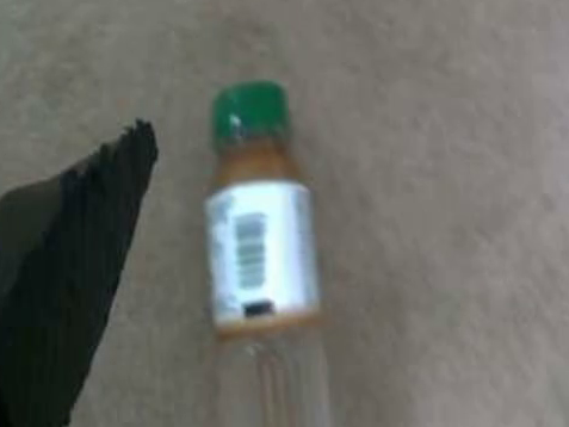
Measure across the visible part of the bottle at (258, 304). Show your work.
Actual span ≈ 4.8 cm
Edges: (212, 308), (318, 299)
Span in the image = √((318 - 212)² + (308 - 299)²) = 106 px
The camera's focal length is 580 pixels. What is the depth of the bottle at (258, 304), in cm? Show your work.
Distance from the camera = focal length × actual span / span in the image = 580 × 4.8 / 106 = 26.3 cm
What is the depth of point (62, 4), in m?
0.316
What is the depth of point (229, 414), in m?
0.266
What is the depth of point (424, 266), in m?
0.325
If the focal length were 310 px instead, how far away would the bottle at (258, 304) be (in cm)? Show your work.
Distance from the camera = focal length × actual span / span in the image = 310 × 4.8 / 106 = 14.0 cm
